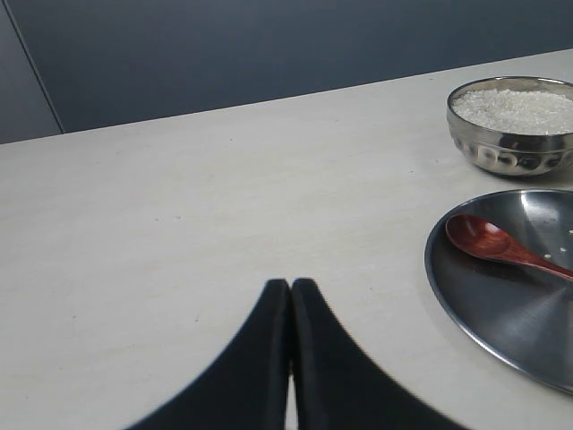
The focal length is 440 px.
Lateral offset direction of the steel bowl near [510, 154] relative to the TCP: left or right? Tell me briefly.
=> From what I can see, right.
What is the lateral distance, with direction, from the gripper tips to the reddish-brown wooden spoon near [472, 233] in cm? Reply in plain English.
=> For the reddish-brown wooden spoon near [472, 233]: 15.4 centimeters to the right.
Along the approach axis only, how far from the fingertips to the steel bowl near [510, 154] in cm? Tell me briefly.
=> 29.0 centimeters.
Please estimate how far the reddish-brown wooden spoon near [472, 233] lies ahead of the gripper tips along its pointing axis. Give it in cm. Answer in a sentence.
=> I'd say 23.4 centimeters.
